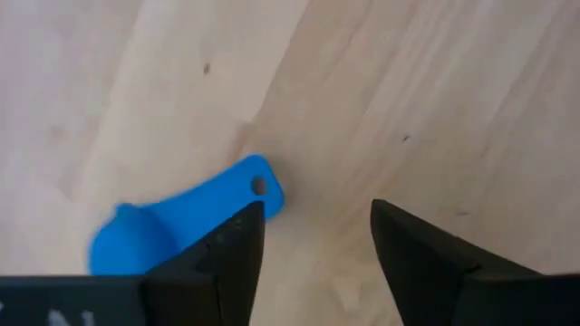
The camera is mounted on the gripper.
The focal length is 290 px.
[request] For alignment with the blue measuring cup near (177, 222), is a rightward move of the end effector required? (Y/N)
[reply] N
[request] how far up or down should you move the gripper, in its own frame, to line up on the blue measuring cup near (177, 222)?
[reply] down 0.029 metres
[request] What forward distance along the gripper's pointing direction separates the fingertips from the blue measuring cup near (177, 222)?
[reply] 0.044 metres
